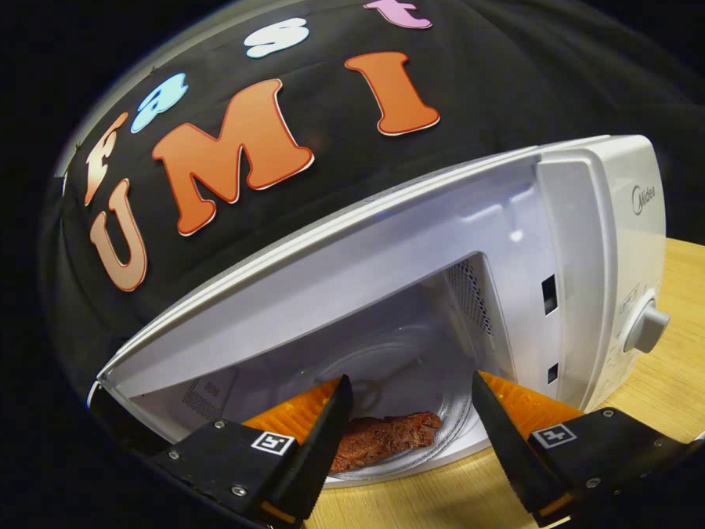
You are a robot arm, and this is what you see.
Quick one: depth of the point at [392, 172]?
about 51.6 cm
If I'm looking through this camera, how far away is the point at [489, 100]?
about 47.7 cm
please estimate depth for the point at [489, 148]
about 52.1 cm
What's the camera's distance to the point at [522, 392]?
about 9.1 cm
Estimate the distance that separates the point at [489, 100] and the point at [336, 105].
about 42.5 cm
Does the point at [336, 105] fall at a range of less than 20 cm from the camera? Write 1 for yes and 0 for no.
0
